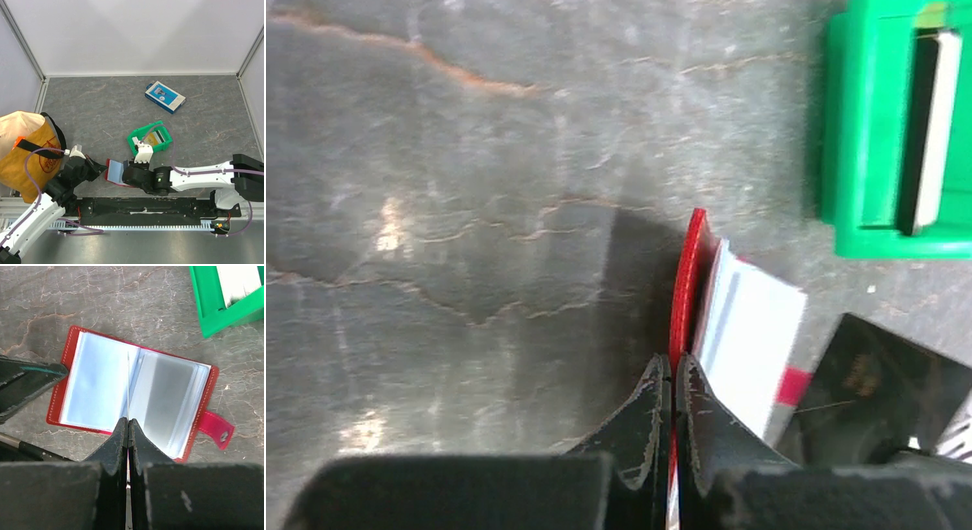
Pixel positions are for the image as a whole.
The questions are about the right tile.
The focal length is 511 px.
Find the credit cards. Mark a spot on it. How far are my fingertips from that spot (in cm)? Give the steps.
Where the fingertips would meet: pixel (674, 371), depth ≈ 14.9 cm
Credit cards: pixel (927, 134), depth ≈ 22.5 cm
Forward = object depth - fingertip depth = 22.5 - 14.9 = 7.6 cm
Right of the fingertips ≈ 11.2 cm
Down from the fingertips ≈ -9.5 cm
Total distance = √(forward² + right² + down²) = √(7.6² + 11.2² + (-9.5)²) = 16.5 cm
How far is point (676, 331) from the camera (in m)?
0.144
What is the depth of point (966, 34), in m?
0.322
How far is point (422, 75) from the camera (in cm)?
12.4
